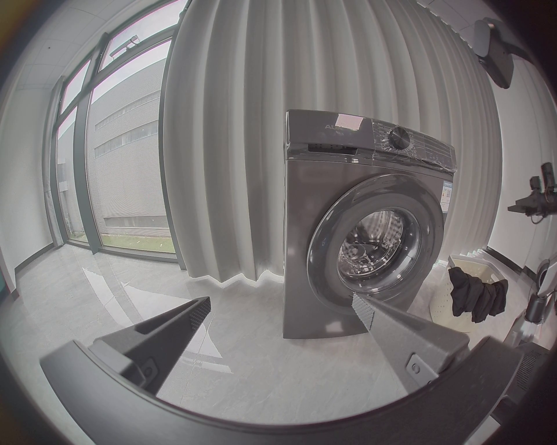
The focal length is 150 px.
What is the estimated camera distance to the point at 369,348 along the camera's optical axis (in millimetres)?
476

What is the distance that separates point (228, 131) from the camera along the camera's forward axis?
0.70 metres

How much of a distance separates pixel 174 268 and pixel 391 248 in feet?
4.67

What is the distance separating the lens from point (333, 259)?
15.25 inches

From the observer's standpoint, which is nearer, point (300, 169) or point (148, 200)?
point (300, 169)

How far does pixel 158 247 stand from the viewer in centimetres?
122.5

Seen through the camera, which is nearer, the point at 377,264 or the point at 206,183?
the point at 377,264

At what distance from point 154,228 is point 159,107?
1.04 metres

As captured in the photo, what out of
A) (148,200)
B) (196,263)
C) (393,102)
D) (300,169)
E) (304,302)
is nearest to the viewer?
(300,169)

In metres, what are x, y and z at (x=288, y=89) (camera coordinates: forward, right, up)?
(0.602, 0.052, 0.668)

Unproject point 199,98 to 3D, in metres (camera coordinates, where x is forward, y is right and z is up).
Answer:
(0.580, -0.403, 0.638)

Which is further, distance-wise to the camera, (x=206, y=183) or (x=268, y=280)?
(x=268, y=280)

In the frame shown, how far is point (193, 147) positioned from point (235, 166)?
0.27m

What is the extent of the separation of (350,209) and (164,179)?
103.3 cm

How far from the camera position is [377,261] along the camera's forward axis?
0.51 meters

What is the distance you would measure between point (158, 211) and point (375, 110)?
5.761 ft

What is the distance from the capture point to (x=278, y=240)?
0.89 meters

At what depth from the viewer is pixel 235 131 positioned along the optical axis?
2.199 ft

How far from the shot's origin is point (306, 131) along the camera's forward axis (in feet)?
1.01

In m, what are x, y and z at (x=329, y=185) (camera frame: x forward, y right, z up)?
(0.350, 0.124, 0.090)

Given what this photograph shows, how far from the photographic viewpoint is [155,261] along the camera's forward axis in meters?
1.11

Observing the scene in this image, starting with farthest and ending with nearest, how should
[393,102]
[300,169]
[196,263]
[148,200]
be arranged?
1. [148,200]
2. [196,263]
3. [393,102]
4. [300,169]

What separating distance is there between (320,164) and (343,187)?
0.08 meters
